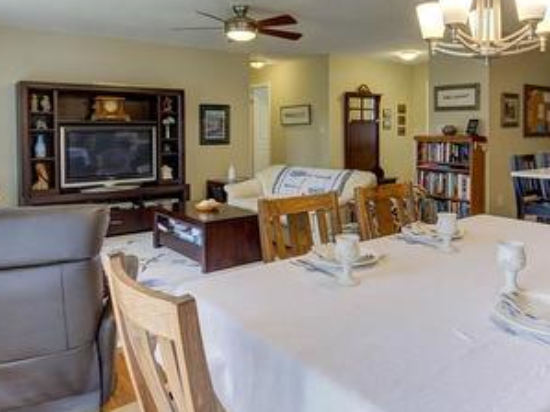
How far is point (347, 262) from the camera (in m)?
1.623
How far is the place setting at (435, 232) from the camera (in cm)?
214.5
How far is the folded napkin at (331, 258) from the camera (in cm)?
182.4
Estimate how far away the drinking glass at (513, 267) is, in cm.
148.5
